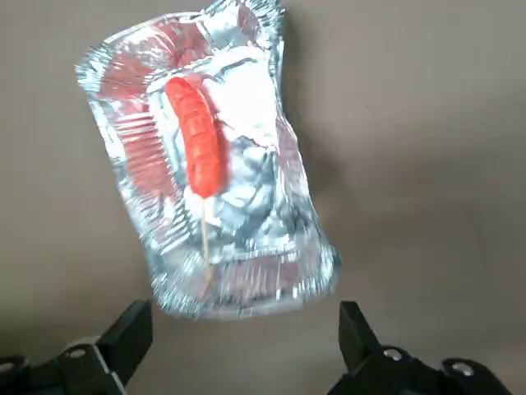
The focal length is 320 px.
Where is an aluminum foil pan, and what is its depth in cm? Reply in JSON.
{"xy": [247, 248], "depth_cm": 28.5}
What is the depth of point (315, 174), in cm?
27.1
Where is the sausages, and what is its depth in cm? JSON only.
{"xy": [198, 146], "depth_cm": 26.1}
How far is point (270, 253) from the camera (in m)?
0.276
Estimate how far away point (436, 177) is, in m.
0.257
